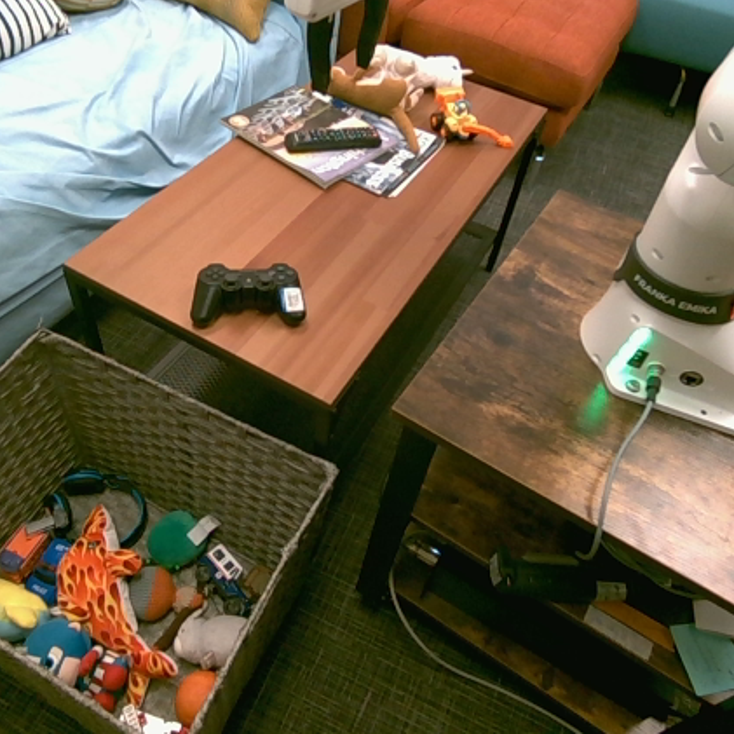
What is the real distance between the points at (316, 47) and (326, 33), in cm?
2.5
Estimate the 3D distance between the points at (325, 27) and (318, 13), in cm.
3.7
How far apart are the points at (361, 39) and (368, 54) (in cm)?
1.9
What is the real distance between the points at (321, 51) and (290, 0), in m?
0.078
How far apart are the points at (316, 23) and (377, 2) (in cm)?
10.4
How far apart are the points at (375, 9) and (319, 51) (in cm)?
9.8
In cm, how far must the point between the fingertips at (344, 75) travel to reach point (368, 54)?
4.2
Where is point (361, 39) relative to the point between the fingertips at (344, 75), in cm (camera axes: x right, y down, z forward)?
2.1, -4.5, 0.4
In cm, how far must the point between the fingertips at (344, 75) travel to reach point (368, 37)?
5.2
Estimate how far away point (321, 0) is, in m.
0.665
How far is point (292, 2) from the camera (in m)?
0.665
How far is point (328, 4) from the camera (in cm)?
67.7
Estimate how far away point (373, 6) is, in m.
0.775
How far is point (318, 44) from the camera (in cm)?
72.9
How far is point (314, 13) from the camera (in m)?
0.665
